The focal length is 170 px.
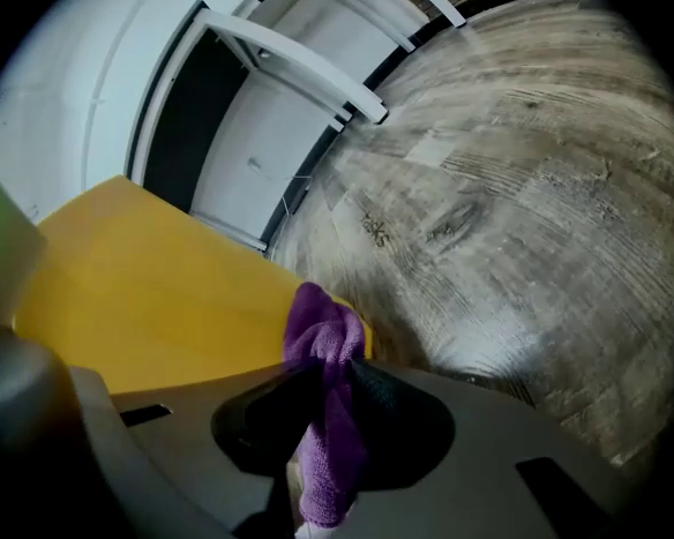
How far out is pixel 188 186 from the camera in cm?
89.9

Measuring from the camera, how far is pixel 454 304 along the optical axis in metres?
0.132

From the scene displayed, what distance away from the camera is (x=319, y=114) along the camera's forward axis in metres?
0.943

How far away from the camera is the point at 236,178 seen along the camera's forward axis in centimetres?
108.9

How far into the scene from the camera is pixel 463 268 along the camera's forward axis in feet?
0.448

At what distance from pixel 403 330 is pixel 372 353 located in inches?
1.82

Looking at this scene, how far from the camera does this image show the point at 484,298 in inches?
4.43

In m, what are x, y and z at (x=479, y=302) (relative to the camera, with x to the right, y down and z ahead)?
(0.113, 0.026, 0.114)

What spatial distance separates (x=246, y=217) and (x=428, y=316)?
1488mm

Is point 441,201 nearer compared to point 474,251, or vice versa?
point 474,251

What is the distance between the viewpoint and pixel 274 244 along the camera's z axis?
3.831 feet

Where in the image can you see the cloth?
(324, 335)

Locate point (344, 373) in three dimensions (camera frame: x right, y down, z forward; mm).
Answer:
(5, 66, 100)

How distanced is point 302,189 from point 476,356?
1185 mm

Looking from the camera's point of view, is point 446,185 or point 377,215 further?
point 377,215

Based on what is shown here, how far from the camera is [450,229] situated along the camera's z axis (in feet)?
0.527

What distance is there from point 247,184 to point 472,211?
1398mm

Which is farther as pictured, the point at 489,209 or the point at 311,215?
the point at 311,215
